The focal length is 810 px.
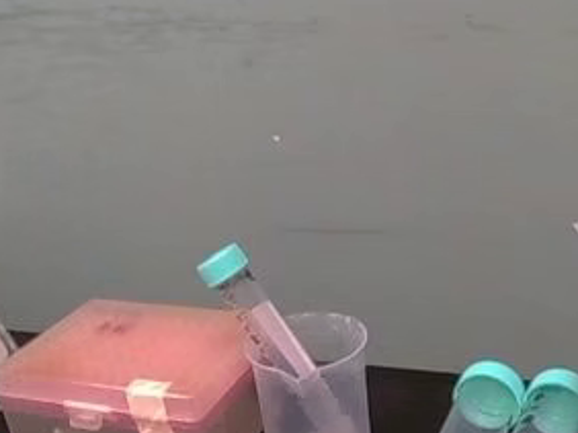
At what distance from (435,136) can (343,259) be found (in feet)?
0.521

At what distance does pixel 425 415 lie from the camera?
418 mm

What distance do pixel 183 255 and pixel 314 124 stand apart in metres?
0.218

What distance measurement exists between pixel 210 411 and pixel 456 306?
1.362 feet

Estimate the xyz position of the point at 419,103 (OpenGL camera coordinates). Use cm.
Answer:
(11.1, 9.5, -68.3)

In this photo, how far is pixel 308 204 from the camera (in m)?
0.767

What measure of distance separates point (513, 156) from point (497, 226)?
66 millimetres

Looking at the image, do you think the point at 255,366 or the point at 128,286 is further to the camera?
the point at 128,286

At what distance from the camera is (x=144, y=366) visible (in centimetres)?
39.8

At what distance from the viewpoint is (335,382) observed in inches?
14.37

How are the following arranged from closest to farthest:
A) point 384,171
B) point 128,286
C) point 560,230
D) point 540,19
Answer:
point 540,19 → point 560,230 → point 384,171 → point 128,286

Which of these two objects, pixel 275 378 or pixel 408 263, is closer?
pixel 275 378

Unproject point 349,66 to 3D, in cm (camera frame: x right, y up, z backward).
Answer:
(5.3, 12.7, -69.7)

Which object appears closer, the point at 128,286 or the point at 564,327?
the point at 564,327

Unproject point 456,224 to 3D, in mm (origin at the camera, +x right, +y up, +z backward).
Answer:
(149, -7, -709)

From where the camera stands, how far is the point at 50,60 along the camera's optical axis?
32.71 inches

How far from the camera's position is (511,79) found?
640 mm

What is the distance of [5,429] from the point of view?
0.462m

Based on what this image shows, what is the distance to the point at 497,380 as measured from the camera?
15.23 inches

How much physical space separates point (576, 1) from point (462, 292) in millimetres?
276

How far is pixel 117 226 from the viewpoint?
877mm

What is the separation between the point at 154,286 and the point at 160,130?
7.07 inches

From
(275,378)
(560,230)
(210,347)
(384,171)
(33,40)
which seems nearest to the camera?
(275,378)
